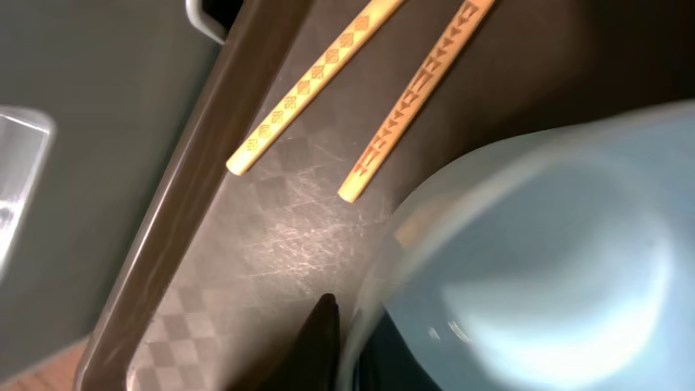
Find the depth of the point at (147, 280).
Answer:
149mm
distance from camera to the point at (293, 287)?
Answer:
140mm
The point at (127, 286) is how far from the point at (147, 280)?
Answer:
8mm
